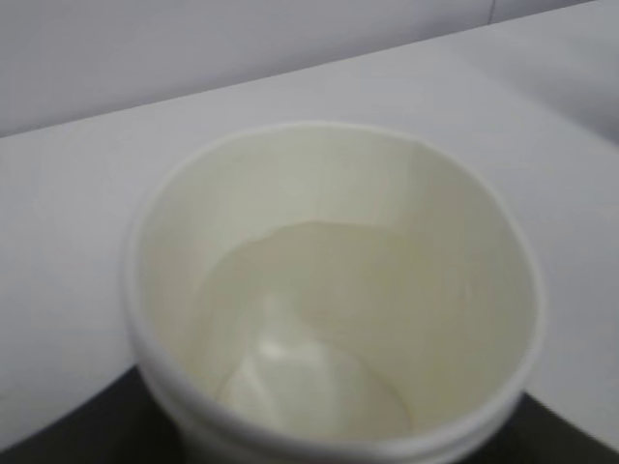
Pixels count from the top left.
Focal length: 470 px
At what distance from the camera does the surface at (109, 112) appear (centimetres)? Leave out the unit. 29.1
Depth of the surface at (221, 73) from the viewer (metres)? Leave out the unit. 0.317
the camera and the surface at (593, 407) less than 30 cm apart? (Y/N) Y
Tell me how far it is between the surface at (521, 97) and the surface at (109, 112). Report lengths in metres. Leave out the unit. 0.264
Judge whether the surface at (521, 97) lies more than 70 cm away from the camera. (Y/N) N
